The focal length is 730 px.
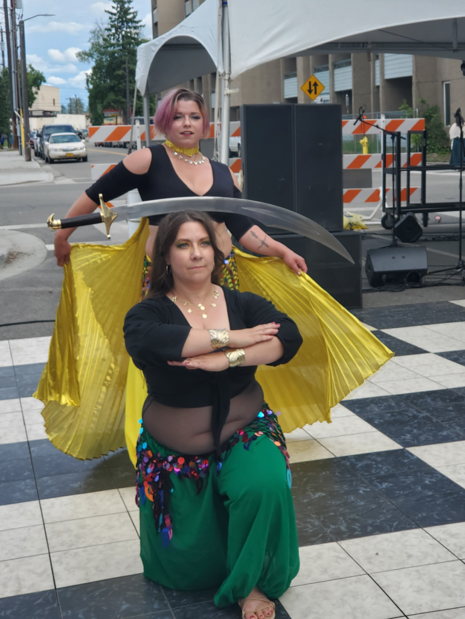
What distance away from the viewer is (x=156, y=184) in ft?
10.5

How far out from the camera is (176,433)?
2576mm

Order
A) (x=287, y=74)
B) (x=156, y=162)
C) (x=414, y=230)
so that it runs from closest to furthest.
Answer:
(x=156, y=162), (x=414, y=230), (x=287, y=74)

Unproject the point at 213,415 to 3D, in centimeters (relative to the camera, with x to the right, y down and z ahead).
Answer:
(-7, 37, 255)

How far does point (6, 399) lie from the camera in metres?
5.00

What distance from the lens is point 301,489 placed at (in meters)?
3.53

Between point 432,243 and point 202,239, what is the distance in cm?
919

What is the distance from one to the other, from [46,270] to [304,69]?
3664 centimetres

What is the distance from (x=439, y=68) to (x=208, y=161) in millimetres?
33264

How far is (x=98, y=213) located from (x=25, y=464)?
1869 millimetres

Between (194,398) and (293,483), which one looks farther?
(293,483)

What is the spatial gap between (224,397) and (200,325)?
271mm

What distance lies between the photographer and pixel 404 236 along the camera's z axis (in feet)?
33.9

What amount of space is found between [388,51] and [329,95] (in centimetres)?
3198

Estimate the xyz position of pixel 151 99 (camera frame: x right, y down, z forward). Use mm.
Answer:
(-6420, -16586, 57719)

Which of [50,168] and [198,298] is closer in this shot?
[198,298]

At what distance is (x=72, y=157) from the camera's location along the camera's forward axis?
34781 millimetres

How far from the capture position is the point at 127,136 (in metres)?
11.7

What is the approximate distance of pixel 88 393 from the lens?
3.61m

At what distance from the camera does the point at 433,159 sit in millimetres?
29734

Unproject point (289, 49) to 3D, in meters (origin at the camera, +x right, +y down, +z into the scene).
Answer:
(0.49, -2.25, 6.31)

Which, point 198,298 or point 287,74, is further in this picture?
point 287,74

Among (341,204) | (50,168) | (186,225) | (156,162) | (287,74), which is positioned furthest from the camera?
(287,74)
